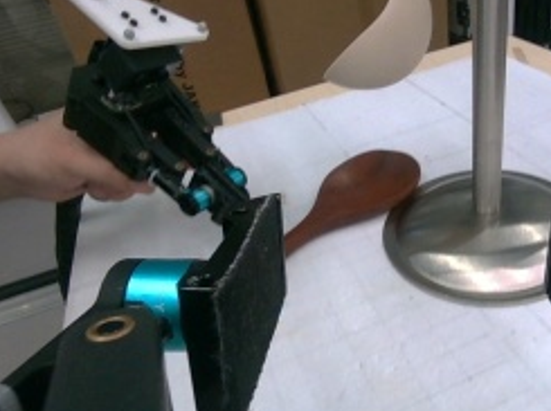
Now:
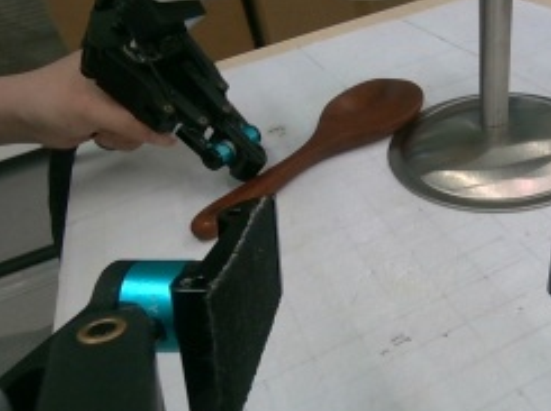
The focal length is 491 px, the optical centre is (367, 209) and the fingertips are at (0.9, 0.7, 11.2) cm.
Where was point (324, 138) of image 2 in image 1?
[323, 214]
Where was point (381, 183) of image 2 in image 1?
[374, 265]
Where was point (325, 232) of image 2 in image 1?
[318, 317]
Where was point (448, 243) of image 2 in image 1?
[436, 338]
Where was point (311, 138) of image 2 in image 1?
[310, 212]
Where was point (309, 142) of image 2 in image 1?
[308, 217]
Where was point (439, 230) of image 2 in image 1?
[428, 322]
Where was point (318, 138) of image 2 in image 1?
[316, 213]
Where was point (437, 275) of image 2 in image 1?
[423, 373]
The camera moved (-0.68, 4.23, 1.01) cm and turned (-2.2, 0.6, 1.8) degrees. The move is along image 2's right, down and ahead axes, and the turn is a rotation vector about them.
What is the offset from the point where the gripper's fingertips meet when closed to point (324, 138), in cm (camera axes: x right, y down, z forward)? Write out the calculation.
Match in image 1: (323, 214)
Lens distortion: small
With the camera's turn undone = (323, 214) rotated by (2.2, -0.6, -1.8) degrees = (318, 197)
Parallax in y = 197 - 138 = 59 px
Pixels from centre = 197 - 209 = -12 px
Depth = (focal length × move down - pixels from centre × move ahead) / parallax = (491 × 4.23 - (-12) × 1.01) / 59 = (2076.93 - (-12.12)) / 59 = 2089.05 / 59 = 35.4 cm
Right of the camera = (x - centre x) × depth / focal length = (324 - 367) × 35.4 / 491 = -3.1 cm
Down from the camera = (y - centre y) × depth / focal length = (138 - 209) × 35.4 / 491 = -5.1 cm
From the fingertips = (right, down, depth) - fingertips = (-3.1, -5.1, 35.4) - (0.9, 0.7, 11.2) = (-4.0, -5.8, 24.2) cm
Would the fingertips close on that exact spot? no
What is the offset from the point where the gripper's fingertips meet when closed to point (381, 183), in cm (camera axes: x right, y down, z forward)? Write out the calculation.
Match in image 1: (374, 265)
Lens distortion: small
With the camera's turn undone = (374, 265) rotated by (2.2, -0.6, -1.8) degrees = (370, 246)
Parallax in y = 246 - 183 = 63 px
Pixels from centre = 246 - 209 = 37 px
Depth = (focal length × move down - pixels from centre × move ahead) / parallax = (491 × 4.23 - 37 × 1.01) / 63 = (2076.93 - 37.37) / 63 = 2039.56 / 63 = 32.4 cm
Right of the camera = (x - centre x) × depth / focal length = (381 - 367) × 32.4 / 491 = 0.9 cm
Down from the camera = (y - centre y) × depth / focal length = (183 - 209) × 32.4 / 491 = -1.7 cm
From the fingertips = (right, down, depth) - fingertips = (0.9, -1.7, 32.4) - (0.9, 0.7, 11.2) = (0.0, -2.4, 21.2) cm
Would the fingertips close on that exact spot? no
